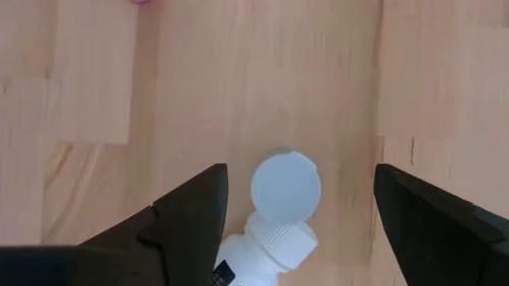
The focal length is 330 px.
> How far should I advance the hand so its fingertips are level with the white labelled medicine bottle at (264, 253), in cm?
2.4 cm
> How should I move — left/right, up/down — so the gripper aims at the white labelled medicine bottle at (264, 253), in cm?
left: 1.5 cm, down: 5.4 cm
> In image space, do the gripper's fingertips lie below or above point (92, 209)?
above
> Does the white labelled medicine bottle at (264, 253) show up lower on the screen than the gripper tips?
yes
